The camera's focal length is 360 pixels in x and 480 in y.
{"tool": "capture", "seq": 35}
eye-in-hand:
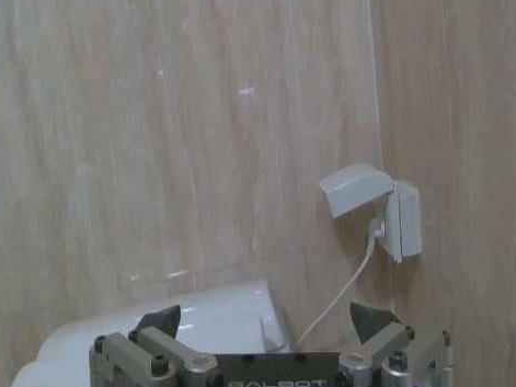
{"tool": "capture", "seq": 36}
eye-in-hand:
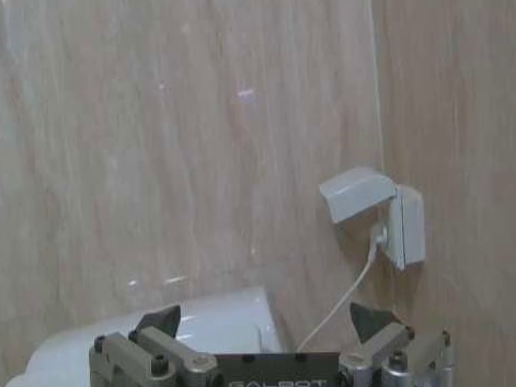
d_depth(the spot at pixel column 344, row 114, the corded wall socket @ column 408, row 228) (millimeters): 121
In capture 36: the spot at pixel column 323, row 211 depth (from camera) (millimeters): 692
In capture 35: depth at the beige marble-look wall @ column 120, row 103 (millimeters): 665
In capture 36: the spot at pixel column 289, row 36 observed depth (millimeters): 683
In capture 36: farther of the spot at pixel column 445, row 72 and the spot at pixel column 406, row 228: spot at pixel column 406, row 228
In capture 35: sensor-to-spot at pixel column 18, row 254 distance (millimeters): 681
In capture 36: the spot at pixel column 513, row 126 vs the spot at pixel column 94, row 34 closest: spot at pixel column 513, row 126
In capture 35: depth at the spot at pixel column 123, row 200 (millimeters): 681
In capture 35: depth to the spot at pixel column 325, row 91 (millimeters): 706
